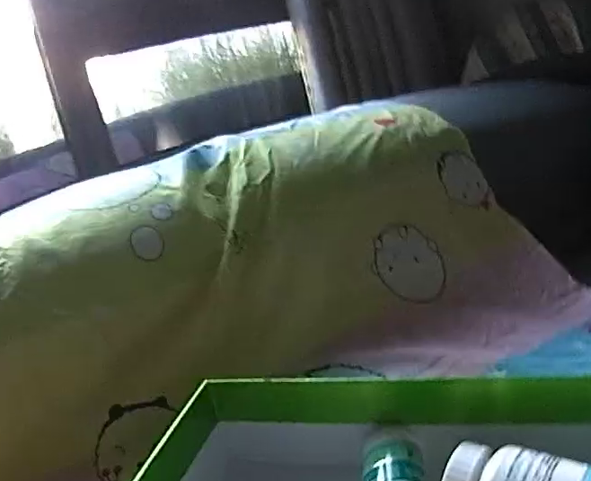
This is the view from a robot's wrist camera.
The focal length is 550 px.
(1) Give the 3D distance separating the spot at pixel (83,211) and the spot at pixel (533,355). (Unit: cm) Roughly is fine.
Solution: 44 cm
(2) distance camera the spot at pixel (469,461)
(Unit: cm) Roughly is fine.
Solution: 28 cm
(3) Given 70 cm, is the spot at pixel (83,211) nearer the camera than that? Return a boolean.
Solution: true
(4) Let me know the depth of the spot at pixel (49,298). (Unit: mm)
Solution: 437 mm
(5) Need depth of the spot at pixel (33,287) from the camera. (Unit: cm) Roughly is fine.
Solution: 44 cm
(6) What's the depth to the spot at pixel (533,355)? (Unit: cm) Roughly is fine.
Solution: 45 cm
